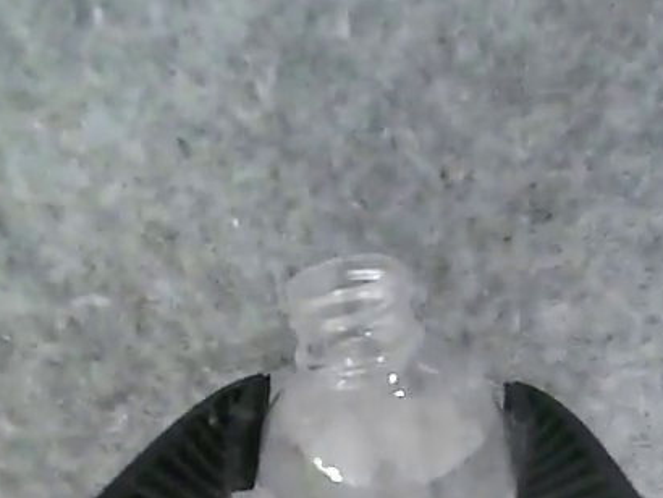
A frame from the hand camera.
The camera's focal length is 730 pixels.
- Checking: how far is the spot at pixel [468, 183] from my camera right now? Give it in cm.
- It's about 13.4 centimeters away.
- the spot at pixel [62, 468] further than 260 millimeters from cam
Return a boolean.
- False
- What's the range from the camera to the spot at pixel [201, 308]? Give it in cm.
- Somewhere near 13.7 centimeters.
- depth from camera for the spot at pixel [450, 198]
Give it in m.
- Somewhere near 0.134 meters.
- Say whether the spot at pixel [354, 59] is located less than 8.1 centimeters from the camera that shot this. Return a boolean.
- False
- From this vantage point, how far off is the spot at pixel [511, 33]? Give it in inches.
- Maybe 5.1 inches.
